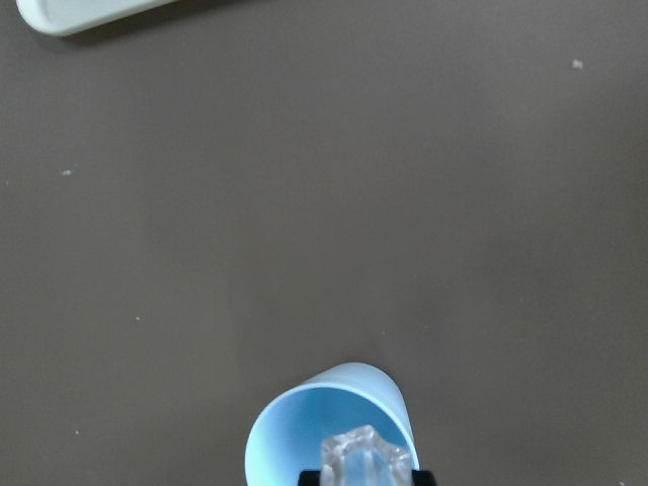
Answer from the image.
Can you tell if the surface at column 476, row 213 is more than 50 cm away from the camera? Answer yes or no. no
Estimate the camera's range to the surface at column 145, row 18. In cm, please. A rough figure will do. Use a full sentence. Looking through the camera, the surface at column 145, row 18 is about 32 cm away.
What's the camera depth reading for the surface at column 502, row 297 in cm? A rough figure will do. Use a full sentence. In camera coordinates, the surface at column 502, row 297 has a depth of 26 cm.
Camera-to-surface at column 272, row 229 range in cm? A rough figure will do. Use a full sentence. As far as I can tell, the surface at column 272, row 229 is 30 cm from the camera.
Distance of the surface at column 147, row 166 from camera < 62 cm? Answer yes or no. yes
Say the depth of the surface at column 258, row 360. In cm, please. A rough figure will do. Use a full sentence. The photo places the surface at column 258, row 360 at a depth of 30 cm.
